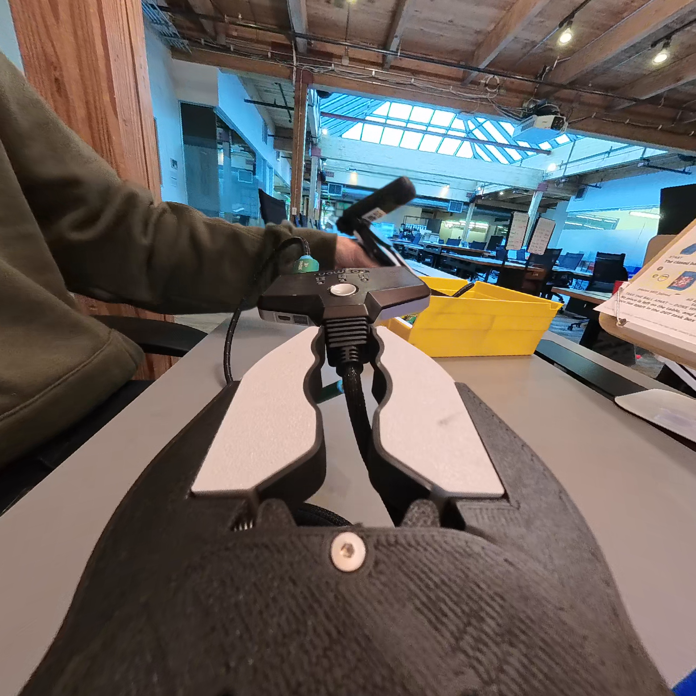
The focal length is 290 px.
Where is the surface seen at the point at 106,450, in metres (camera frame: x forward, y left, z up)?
(0.215, 0.178, -0.075)

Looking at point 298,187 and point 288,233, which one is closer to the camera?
point 288,233

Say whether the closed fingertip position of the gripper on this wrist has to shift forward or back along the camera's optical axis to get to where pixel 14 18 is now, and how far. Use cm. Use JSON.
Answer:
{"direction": "forward", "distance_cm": 44.2}

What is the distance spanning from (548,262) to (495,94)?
3093mm

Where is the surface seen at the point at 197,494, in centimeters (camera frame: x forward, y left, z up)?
(6.2, 3.2, -3.1)

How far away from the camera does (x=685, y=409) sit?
404 millimetres

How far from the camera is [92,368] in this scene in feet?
0.90

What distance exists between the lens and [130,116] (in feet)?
2.31

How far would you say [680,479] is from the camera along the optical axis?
27.1cm

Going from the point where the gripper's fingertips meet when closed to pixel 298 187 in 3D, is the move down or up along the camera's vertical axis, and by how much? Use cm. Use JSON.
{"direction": "up", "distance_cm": 270.1}

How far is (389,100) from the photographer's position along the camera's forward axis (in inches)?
181.47

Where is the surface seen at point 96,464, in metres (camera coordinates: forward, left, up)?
(0.203, 0.175, -0.081)

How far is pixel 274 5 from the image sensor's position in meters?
3.68

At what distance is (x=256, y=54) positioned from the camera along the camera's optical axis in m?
4.15

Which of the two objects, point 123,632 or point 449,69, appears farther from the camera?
point 449,69

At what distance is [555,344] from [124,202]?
0.80 metres

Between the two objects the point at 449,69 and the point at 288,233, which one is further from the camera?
the point at 449,69

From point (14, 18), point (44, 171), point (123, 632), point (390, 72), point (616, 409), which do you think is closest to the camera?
point (123, 632)

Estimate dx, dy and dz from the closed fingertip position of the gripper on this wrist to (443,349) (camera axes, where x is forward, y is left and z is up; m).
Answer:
(0.326, -0.154, -0.010)

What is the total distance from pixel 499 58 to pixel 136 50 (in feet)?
18.13

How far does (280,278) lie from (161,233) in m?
0.29

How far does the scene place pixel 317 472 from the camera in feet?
0.24

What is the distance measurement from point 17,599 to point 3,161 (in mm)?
320

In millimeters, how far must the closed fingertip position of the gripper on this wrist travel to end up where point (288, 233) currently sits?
324

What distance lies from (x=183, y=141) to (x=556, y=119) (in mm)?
5658

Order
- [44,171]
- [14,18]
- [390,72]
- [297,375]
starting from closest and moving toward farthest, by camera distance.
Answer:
[297,375], [44,171], [14,18], [390,72]

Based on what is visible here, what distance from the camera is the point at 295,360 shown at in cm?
10.3
